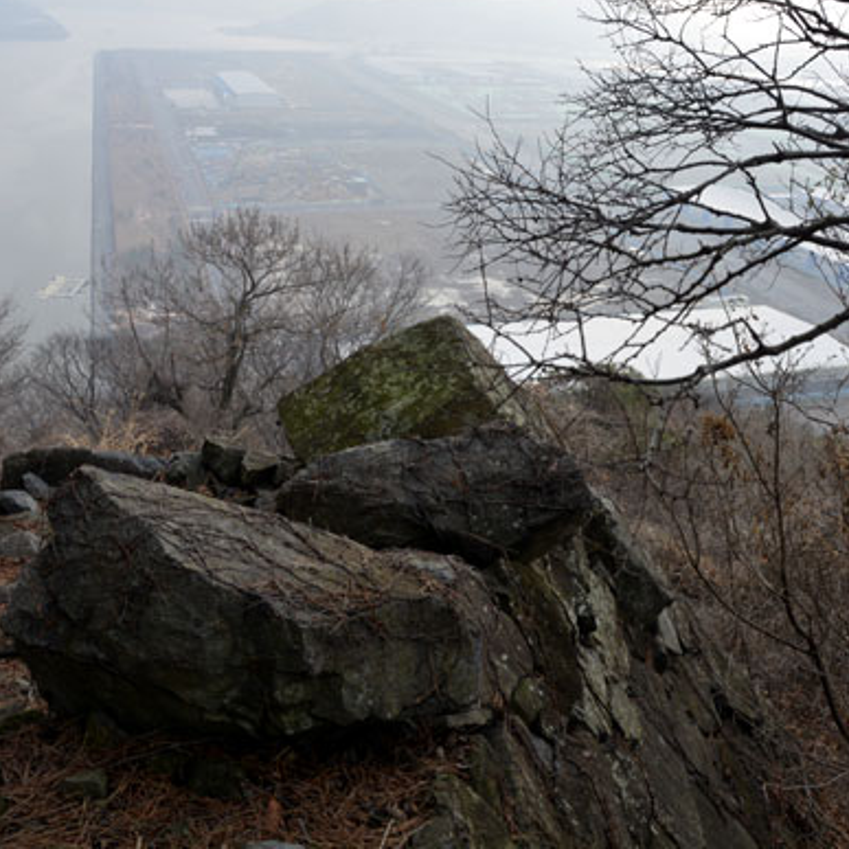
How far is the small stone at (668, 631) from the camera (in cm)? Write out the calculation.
Edge pixels: (664, 608), (676, 655)
True span ≈ 28.1 cm
Span in pixels = √((676 - 664)² + (655 - 608)²) = 49 px
Focal length ≈ 900 px
Depth = focal length · true span / span in pixels = 900 · 28.1 / 49 = 516.1 cm
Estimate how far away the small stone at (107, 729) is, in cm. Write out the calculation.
Edge pixels: (84, 736), (129, 736)
True span ≈ 14.0 cm
Span in pixels = 129 - 84 = 45 px
Depth = focal length · true span / span in pixels = 900 · 14.0 / 45 = 280.0 cm
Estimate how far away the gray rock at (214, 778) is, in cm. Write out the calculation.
Edge pixels: (185, 778), (244, 778)
True span ≈ 17.6 cm
Span in pixels = 244 - 185 = 59 px
Depth = focal length · true span / span in pixels = 900 · 17.6 / 59 = 268.5 cm
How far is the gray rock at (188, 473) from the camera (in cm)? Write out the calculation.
Edge pixels: (164, 476), (206, 476)
True span ≈ 24.5 cm
Span in pixels = 206 - 164 = 42 px
Depth = focal length · true span / span in pixels = 900 · 24.5 / 42 = 525.0 cm
